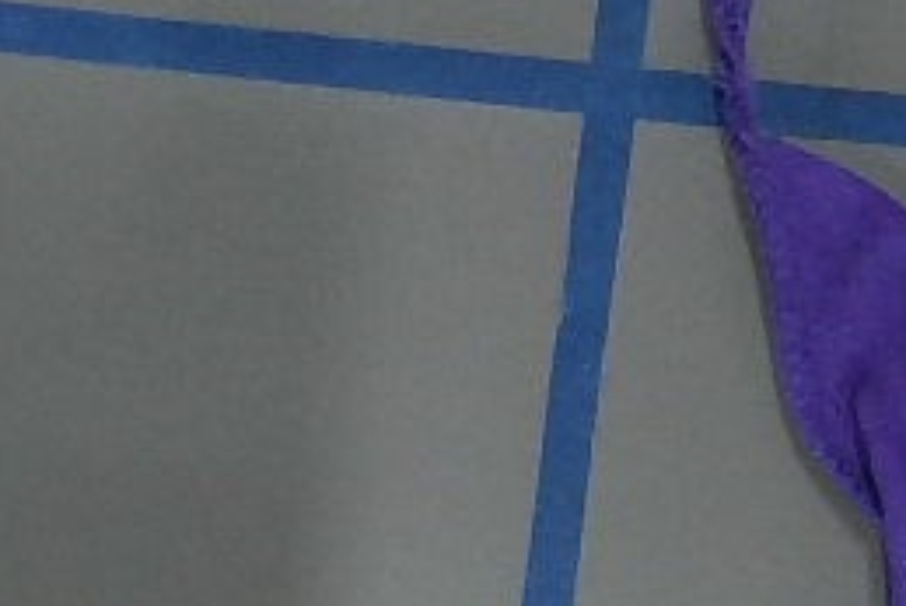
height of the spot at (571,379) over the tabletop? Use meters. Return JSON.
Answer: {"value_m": 0.000}
